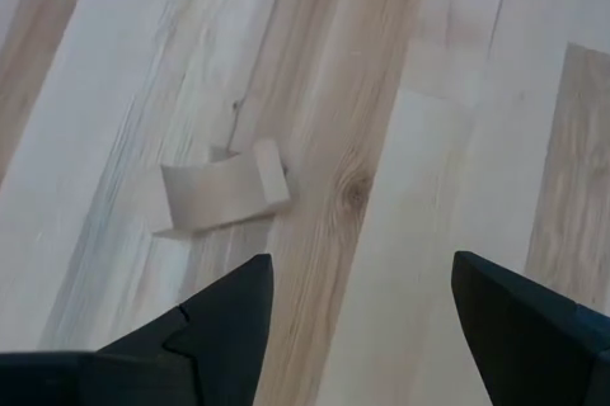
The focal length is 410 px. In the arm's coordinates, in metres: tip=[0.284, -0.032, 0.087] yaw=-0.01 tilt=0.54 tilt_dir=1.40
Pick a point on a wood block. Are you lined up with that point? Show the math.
Wood block: pixel (206, 197)
Where the gripper would land: (327, 274)
Offset right in the picture ≈ -0.059 m
Offset up in the picture ≈ 0.037 m
Picture right, in the arm's axes = (cos(yaw), sin(yaw)) = (cos(-0.01), sin(-0.01)) = (1.000, -0.010)
Picture up, in the arm's axes = (-sin(yaw), cos(yaw)) = (0.010, 1.000)
Move = offset right * picture right + offset up * picture up = -0.059 * (1.000, -0.010) + 0.037 * (0.010, 1.000) = (-0.059, 0.038) m
Target = tip + move = (0.284, -0.032) + (-0.059, 0.038) = (0.225, 0.006) m
Length of the move = sqrt((-0.059)^2 + 0.038^2) = 0.070 m
Lined up (within 0.02 m)? 0.070 >= 0.02, so no
